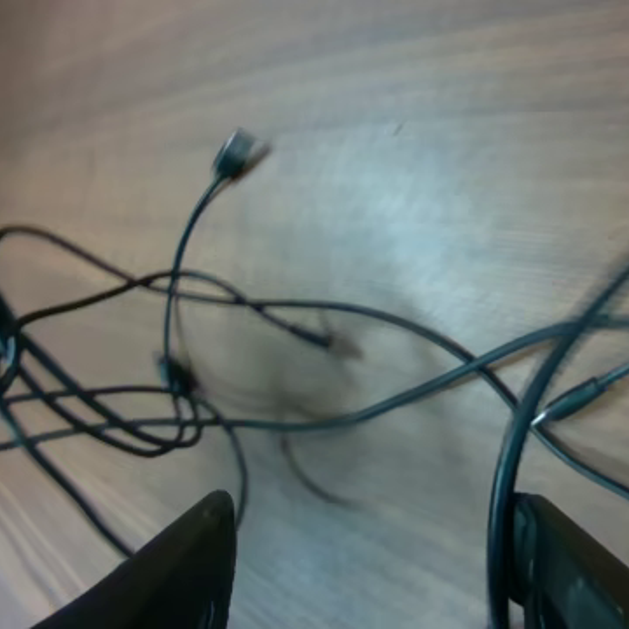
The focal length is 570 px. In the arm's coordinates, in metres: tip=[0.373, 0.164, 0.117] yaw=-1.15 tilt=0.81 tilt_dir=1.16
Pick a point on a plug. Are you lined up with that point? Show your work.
Plug: at (241, 151)
Where the gripper would land if lowered vertically: (591, 453)
Error right in the picture ~ -0.194 m
Error up in the picture ~ 0.160 m
Picture right, in the arm's axes = (cos(yaw), sin(yaw)) = (cos(-1.15), sin(-1.15)) = (0.408, -0.913)
Picture up, in the arm's axes = (-sin(yaw), cos(yaw)) = (0.913, 0.408)
Move = error right * picture right + error up * picture up = -0.194 * (0.408, -0.913) + 0.160 * (0.913, 0.408) = (0.067, 0.242) m
Goal = tip + move = (0.373, 0.164) + (0.067, 0.242) = (0.440, 0.406) m
Distance to move = sqrt(0.067**2 + 0.242**2) = 0.251 m
Lined up (within 0.02 m)? 0.251 >= 0.02, so no
